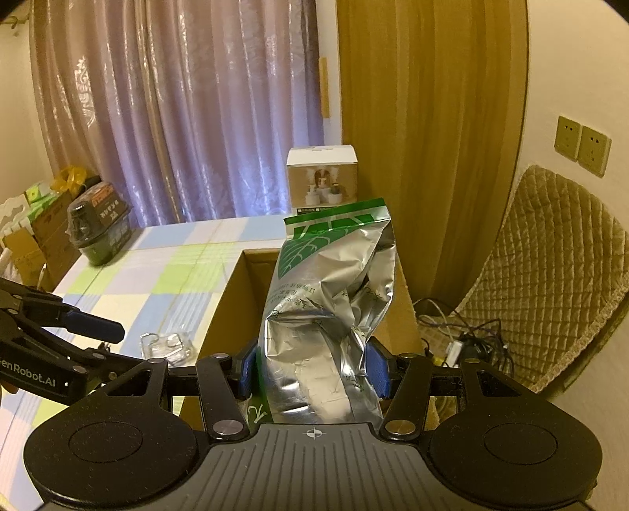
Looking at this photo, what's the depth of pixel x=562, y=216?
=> Somewhere near 447 mm.
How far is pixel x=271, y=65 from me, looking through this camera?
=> Its depth is about 1149 mm.
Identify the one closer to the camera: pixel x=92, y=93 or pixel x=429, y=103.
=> Pixel x=429, y=103 is the nearer one.
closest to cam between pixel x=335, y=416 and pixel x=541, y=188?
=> Pixel x=335, y=416 is in front.
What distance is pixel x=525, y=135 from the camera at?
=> 575 mm, roughly.
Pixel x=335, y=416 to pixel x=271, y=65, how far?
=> Just about 1490 mm.
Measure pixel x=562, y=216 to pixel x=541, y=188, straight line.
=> Straight line: 93 mm.
